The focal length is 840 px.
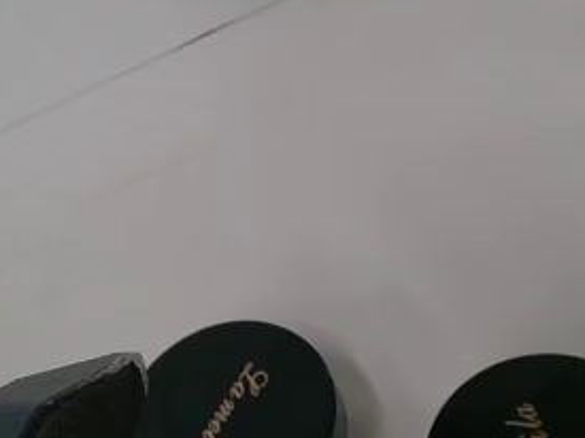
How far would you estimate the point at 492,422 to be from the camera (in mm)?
170

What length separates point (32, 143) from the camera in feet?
1.016

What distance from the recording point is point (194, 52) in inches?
12.70

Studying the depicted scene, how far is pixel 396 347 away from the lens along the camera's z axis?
21.7 centimetres

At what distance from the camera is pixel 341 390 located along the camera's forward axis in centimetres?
21.4

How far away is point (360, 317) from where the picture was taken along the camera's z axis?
22.7 centimetres

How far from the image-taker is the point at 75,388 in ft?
0.266

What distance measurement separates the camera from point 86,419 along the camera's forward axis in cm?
8.1

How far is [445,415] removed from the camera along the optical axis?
0.573 feet
